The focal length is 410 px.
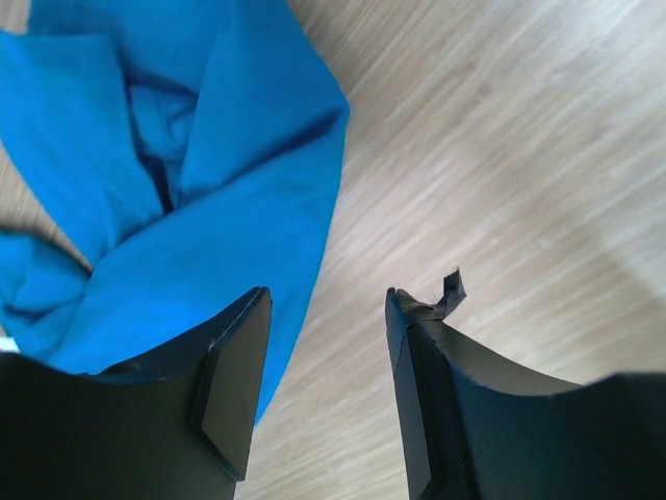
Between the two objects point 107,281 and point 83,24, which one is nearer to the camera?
point 83,24

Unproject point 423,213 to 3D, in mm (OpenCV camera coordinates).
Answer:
(48, -20, 220)

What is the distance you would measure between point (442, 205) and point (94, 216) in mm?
200

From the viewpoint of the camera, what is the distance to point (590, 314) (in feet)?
0.787

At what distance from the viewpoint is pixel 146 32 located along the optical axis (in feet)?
0.611

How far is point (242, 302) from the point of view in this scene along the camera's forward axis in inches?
5.01

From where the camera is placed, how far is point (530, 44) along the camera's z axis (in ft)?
0.550

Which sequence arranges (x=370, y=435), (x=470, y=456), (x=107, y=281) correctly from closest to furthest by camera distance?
1. (x=470, y=456)
2. (x=107, y=281)
3. (x=370, y=435)

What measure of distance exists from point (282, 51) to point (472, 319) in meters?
0.189

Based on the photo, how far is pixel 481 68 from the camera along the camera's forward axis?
0.577ft

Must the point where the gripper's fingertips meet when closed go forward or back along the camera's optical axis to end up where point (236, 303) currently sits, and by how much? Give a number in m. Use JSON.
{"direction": "back", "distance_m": 0.022}

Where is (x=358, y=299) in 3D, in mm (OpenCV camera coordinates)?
(15, 32, 264)

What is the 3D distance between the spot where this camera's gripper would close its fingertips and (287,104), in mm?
94

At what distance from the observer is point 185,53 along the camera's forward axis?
19.0 cm

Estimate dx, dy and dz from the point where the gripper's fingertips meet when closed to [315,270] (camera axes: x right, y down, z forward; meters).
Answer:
(-0.008, -0.006, 0.093)

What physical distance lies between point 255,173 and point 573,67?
0.148 m

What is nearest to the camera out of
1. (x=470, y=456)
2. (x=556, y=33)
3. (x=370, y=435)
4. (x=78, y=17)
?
(x=470, y=456)

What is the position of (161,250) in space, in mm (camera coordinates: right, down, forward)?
(-98, 1, 231)

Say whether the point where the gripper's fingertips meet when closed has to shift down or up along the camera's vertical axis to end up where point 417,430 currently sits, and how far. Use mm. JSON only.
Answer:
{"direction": "down", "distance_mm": 26}

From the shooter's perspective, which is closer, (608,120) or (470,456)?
(470,456)

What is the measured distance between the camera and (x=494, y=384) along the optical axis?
6.7 centimetres

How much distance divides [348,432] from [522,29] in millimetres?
321

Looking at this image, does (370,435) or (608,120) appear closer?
(608,120)

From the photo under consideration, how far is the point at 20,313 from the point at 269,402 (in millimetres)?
197

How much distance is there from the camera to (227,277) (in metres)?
0.242

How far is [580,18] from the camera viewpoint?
0.160m

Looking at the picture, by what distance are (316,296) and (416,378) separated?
0.172m
